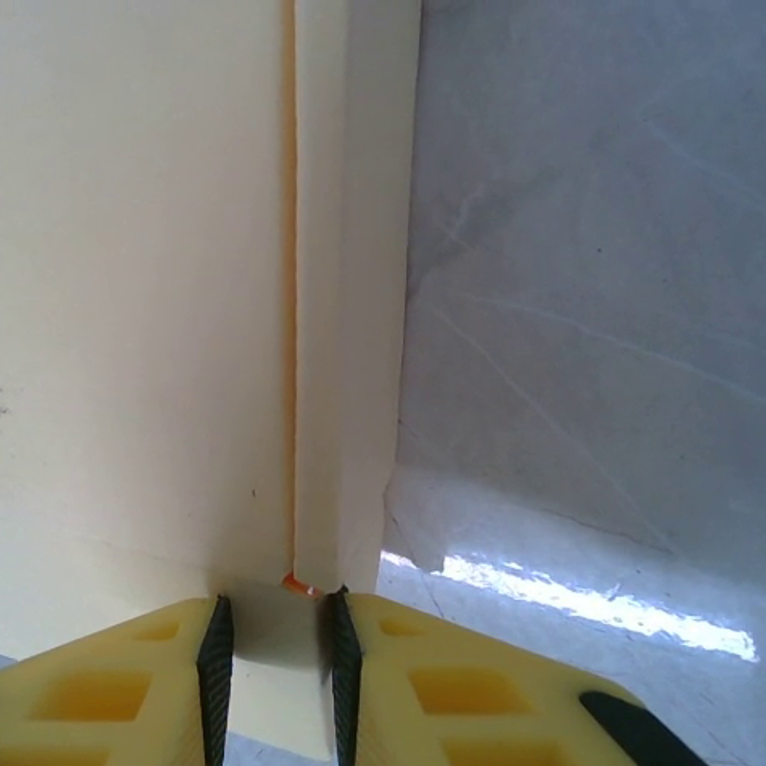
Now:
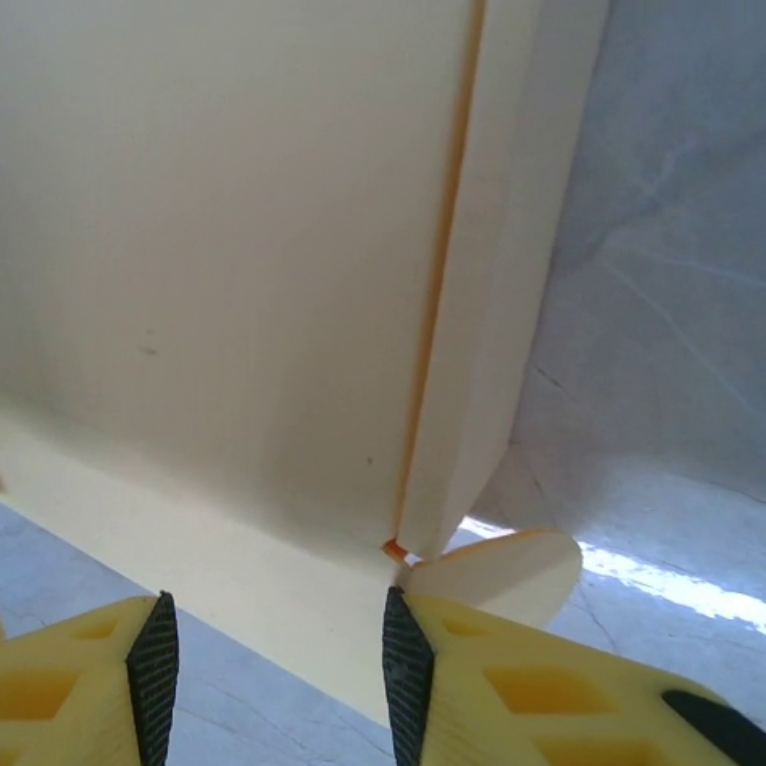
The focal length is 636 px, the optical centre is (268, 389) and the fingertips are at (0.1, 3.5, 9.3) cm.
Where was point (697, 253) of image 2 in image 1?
[500, 291]
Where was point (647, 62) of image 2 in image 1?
[434, 117]
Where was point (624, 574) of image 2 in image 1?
[485, 600]
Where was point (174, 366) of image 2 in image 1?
[25, 420]
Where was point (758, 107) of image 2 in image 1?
[529, 156]
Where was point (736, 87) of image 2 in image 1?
[509, 139]
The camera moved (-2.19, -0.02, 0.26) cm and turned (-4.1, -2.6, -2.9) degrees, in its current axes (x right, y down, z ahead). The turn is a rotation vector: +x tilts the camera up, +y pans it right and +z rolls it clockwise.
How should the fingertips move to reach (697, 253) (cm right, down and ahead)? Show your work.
In image 1: (500, 291)
Lens distortion: small
Corrected for the turn = (500, 291) rotated by (4.1, 2.6, 2.9) degrees = (543, 255)
Disparity in x = 543 − 697 = -154 px
Pixels from centre = 543 − 268 = 275 px
Depth = (focal length × move right − pixels from centre × move ahead) / disparity = (636 × (-2.19) − 275 × 0.26) / (-154) = (-1392.84 − 71.5) / (-154) = -1464.34 / (-154) = 9.5 cm
Right of the camera = (x − centre x) × depth / focal length = (697 − 268) × 9.5 / 636 = 6.4 cm
Down from the camera = (y − centre y) × depth / focal length = (253 − 389) × 9.5 / 636 = -2.0 cm
From the fingertips = (right, down, depth) − fingertips = (6.4, -2.0, 9.5) − (0.1, 3.5, 9.3) = (6.3, -5.5, 0.2) cm
Between the fingers? no
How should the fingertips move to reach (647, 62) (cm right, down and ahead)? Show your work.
In image 1: (434, 117)
Lens distortion: small
Corrected for the turn = (434, 117) rotated by (4.1, 2.6, 2.9) degrees = (487, 67)
Disparity in x = 487 − 647 = -160 px
Pixels from centre = 487 − 268 = 219 px
Depth = (focal length × move right − pixels from centre × move ahead) / disparity = (636 × (-2.19) − 219 × 0.26) / (-160) = (-1392.84 − 56.94) / (-160) = -1449.78 / (-160) = 9.1 cm
Right of the camera = (x − centre x) × depth / focal length = (647 − 268) × 9.1 / 636 = 5.4 cm
Down from the camera = (y − centre y) × depth / focal length = (62 − 389) × 9.1 / 636 = -4.7 cm
From the fingertips = (right, down, depth) − fingertips = (5.4, -4.7, 9.1) − (0.1, 3.5, 9.3) = (5.3, -8.2, -0.2) cm
Between the fingers? no
